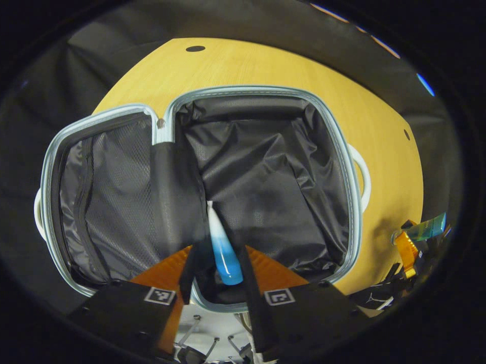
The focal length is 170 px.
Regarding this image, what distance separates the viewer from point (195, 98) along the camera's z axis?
0.176 metres

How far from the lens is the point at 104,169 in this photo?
0.161 m

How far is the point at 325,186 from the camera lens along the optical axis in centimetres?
22.4

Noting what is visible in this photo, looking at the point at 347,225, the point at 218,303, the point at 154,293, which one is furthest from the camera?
the point at 347,225

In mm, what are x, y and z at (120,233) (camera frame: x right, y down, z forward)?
(-142, 71, 142)

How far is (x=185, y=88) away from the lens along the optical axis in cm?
25.3

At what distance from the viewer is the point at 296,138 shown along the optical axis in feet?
0.812

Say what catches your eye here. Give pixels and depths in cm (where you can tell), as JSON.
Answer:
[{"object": "suitcase", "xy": [341, 151], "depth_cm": 19.0}, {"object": "tube", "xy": [222, 250]}]

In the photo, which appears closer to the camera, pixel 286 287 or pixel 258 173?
pixel 286 287

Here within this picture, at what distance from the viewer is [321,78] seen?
318 millimetres

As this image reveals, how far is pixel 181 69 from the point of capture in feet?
0.858

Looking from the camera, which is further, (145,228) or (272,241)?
(272,241)

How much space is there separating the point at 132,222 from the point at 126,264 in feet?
0.229

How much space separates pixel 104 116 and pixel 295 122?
0.987ft

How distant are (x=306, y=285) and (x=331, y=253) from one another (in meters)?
0.185

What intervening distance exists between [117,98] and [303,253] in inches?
19.23

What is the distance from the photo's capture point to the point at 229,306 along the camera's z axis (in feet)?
0.447

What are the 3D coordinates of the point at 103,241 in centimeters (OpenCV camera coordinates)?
(-17.5, 8.9, 13.6)
